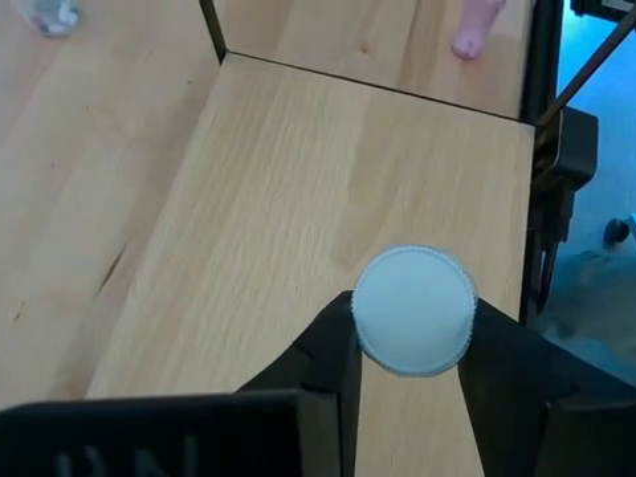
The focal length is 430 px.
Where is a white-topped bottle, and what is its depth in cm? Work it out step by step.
Location: (414, 312)
Endpoints: (400, 375), (425, 246)
Size in the image = √((425 − 400)² + (375 − 246)²) = 131 px
True size ≈ 2.8 cm
Distance from the camera = focal length × true size / size in the image = 430 × 2.8 / 131 = 9.2 cm
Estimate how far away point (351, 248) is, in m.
0.232
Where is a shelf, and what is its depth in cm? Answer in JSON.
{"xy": [341, 199], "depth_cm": 24.0}
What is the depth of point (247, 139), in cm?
24.5
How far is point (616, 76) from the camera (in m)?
1.389
